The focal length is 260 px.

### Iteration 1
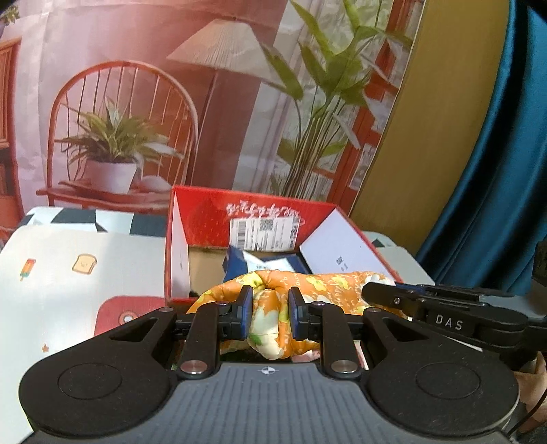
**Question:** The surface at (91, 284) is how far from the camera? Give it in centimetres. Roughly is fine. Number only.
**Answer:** 32

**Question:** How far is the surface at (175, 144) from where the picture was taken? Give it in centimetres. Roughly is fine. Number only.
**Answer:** 56


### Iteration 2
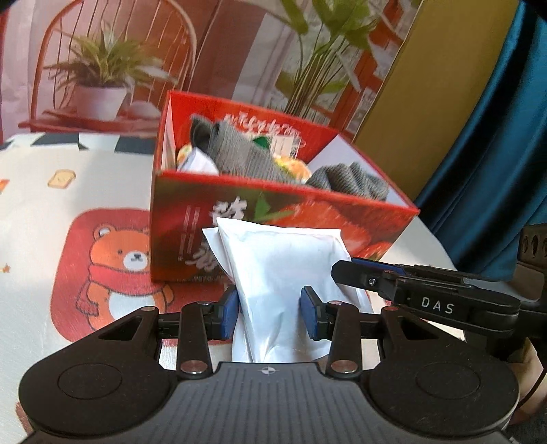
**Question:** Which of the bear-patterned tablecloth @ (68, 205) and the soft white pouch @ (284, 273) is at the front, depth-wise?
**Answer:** soft white pouch

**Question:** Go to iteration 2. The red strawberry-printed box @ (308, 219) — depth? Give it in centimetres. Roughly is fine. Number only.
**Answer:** 23

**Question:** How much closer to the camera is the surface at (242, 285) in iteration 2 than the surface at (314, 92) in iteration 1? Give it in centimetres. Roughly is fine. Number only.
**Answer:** 40

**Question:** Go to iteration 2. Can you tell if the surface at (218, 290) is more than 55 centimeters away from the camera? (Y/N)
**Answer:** N.

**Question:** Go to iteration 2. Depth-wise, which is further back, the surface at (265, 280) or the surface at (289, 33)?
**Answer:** surface at (289, 33)

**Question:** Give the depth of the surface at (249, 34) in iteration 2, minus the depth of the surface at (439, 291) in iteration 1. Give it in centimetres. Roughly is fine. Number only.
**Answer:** 24

